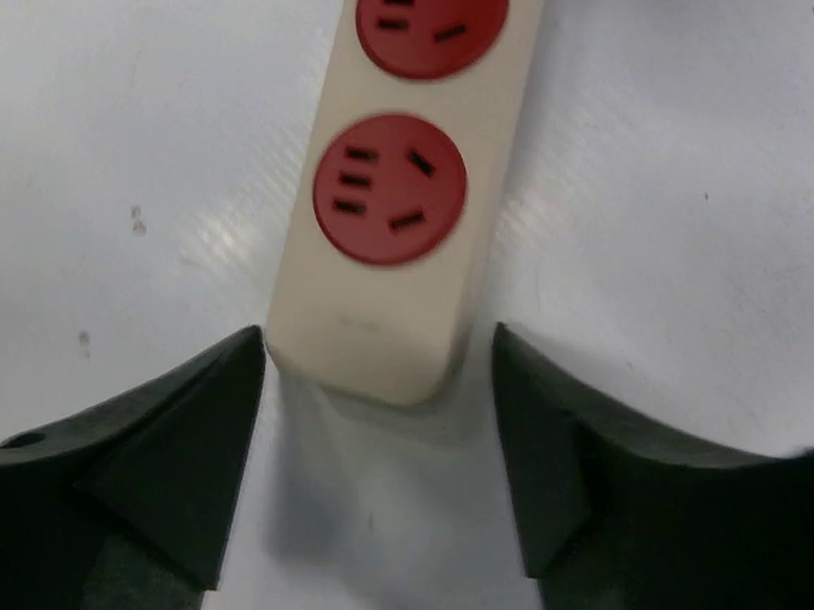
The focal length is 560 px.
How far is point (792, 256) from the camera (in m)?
0.143
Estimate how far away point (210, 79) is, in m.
0.174
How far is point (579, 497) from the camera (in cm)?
7.6
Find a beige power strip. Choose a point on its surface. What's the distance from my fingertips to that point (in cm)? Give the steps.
Where the fingertips would meet: pixel (375, 343), depth ~ 14.9 cm
Beige power strip: pixel (375, 332), depth ~ 13.0 cm
Ahead = object depth - fingertip depth = 13.0 - 14.9 = -1.9 cm
Right of the fingertips ~ 0.1 cm
Down from the fingertips ~ -0.5 cm
Total distance = sqrt(ahead**2 + right**2 + down**2) = sqrt((-1.9)**2 + 0.1**2 + (-0.5)**2) = 2.0 cm
